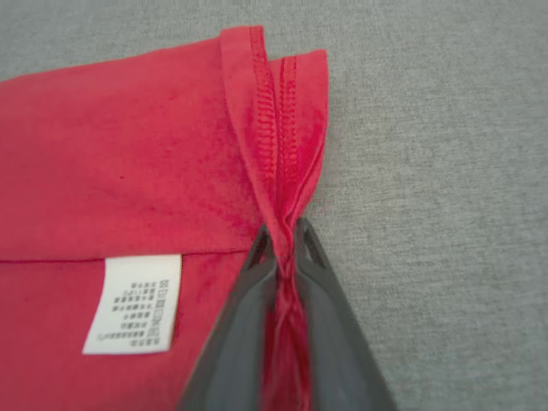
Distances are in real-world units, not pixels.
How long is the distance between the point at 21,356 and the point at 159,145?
0.082 metres

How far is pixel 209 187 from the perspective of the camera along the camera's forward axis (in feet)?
0.326

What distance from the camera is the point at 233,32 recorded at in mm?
114

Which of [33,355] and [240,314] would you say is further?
[33,355]

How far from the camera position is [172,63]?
0.117 meters

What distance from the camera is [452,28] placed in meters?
0.141

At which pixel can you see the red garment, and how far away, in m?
[52,142], 0.105 m

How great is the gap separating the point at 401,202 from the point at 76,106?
0.429ft

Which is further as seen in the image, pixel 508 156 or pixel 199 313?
pixel 508 156

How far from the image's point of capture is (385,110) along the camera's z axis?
4.76 inches

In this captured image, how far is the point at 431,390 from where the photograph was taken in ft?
0.274

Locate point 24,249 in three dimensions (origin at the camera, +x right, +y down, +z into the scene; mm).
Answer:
(-87, 16, 96)

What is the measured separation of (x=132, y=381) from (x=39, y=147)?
9.1cm

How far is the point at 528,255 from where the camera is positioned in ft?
0.314

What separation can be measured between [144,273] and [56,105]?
7.7 cm

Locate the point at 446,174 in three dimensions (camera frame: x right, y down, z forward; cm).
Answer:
(6.7, -1.2, 10.8)

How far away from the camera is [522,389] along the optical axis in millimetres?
82
